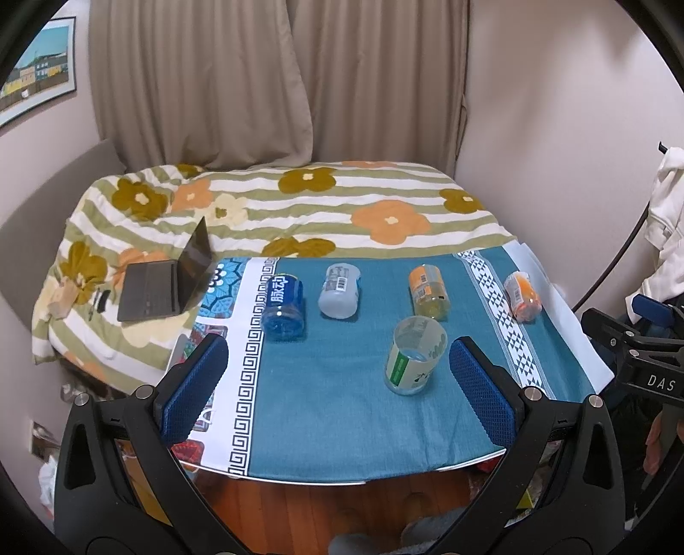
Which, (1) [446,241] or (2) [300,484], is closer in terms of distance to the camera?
(2) [300,484]

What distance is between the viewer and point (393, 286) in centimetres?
47.3

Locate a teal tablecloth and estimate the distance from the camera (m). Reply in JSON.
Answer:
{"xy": [342, 405], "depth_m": 0.311}

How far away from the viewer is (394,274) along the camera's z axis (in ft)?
1.633

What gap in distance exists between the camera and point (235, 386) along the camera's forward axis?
32.2 centimetres

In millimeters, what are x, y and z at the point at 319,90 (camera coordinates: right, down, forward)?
(-108, -918, 1198)

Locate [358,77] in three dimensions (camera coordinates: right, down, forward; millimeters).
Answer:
(106, -990, 1162)

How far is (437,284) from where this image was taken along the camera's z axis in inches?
15.61

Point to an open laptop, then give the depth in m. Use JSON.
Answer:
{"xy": [167, 281], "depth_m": 0.724}

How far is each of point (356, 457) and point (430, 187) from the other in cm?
115.9

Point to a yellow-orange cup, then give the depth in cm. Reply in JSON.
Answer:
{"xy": [428, 291], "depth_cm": 38.8}

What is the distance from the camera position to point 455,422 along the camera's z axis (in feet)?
0.925

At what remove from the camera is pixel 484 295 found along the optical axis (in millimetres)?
455

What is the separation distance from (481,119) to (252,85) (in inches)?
46.88

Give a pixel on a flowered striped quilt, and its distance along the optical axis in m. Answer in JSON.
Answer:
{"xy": [299, 205], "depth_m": 1.022}

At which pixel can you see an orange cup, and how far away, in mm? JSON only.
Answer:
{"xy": [522, 295], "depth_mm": 385}

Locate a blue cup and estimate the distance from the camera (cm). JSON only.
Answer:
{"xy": [282, 309], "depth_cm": 35.8}

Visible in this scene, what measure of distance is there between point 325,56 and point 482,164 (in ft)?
3.289

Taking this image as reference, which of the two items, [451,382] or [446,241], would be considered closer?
[451,382]

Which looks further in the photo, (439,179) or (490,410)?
(439,179)

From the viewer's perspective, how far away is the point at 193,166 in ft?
4.381

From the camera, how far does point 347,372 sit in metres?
0.349

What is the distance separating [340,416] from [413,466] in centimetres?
11.7
